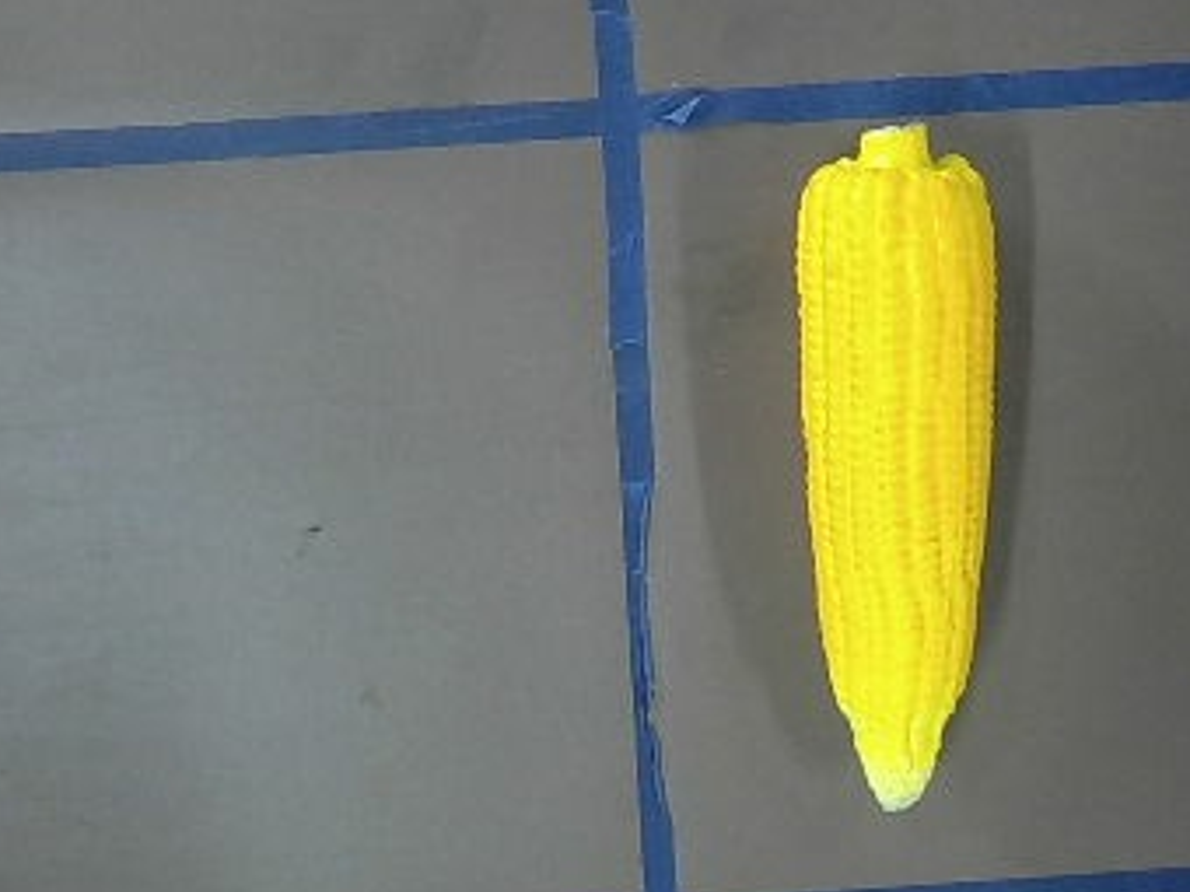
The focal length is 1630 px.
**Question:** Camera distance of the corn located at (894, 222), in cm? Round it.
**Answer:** It's 40 cm away.

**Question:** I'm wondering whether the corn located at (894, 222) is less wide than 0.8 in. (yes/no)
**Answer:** no

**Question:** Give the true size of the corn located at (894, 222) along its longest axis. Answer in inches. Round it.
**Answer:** 7 in or so.

